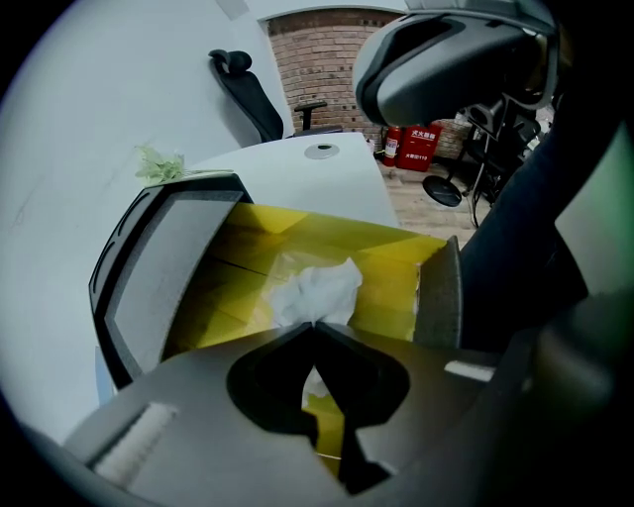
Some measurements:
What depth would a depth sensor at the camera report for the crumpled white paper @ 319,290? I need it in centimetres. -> 12.1 centimetres
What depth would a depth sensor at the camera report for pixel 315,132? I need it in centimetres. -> 60.2 centimetres
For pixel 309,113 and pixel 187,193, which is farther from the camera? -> pixel 309,113
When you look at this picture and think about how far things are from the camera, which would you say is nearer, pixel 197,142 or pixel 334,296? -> pixel 334,296
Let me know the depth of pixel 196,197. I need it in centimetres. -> 13.5 centimetres
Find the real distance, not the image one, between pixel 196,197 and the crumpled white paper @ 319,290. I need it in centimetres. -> 16.3 centimetres
